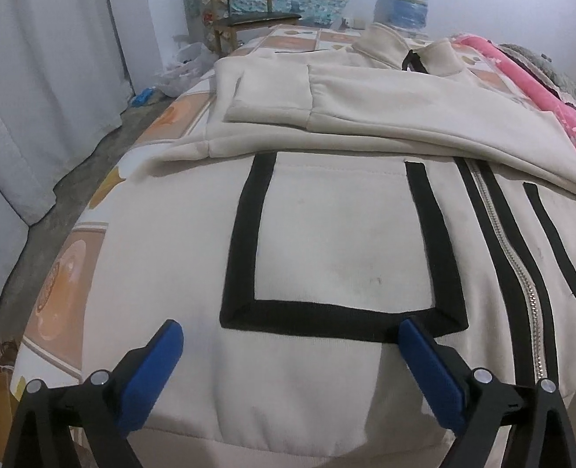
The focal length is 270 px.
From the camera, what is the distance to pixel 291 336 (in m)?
0.107

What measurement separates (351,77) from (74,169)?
1398mm

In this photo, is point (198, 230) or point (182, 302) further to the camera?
point (198, 230)

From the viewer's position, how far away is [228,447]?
0.282ft

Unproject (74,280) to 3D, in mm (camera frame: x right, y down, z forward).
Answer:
(-140, 28, 135)

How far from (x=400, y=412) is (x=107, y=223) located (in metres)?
0.205

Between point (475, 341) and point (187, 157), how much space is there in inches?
8.06

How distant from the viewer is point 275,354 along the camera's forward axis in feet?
0.339

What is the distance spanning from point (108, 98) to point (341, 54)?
138.5 cm

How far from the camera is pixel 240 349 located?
107 mm

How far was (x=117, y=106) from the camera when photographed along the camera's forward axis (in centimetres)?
122.4

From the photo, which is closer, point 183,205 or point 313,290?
point 313,290

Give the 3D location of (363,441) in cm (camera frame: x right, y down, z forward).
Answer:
(3.0, 8.2, 8.1)

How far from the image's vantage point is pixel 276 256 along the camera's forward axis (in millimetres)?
133

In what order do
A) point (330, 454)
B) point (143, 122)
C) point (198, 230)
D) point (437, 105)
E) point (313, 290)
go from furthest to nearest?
point (143, 122)
point (437, 105)
point (198, 230)
point (313, 290)
point (330, 454)

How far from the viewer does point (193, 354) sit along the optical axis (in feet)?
0.350

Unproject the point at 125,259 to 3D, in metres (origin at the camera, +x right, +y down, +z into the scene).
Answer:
(-0.095, 0.014, 0.137)

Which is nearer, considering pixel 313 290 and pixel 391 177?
pixel 313 290

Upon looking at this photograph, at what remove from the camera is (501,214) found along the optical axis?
150mm

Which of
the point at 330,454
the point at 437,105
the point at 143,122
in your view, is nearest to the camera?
the point at 330,454

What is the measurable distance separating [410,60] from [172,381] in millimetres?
434

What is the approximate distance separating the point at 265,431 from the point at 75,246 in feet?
0.572

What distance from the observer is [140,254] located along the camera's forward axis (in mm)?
138
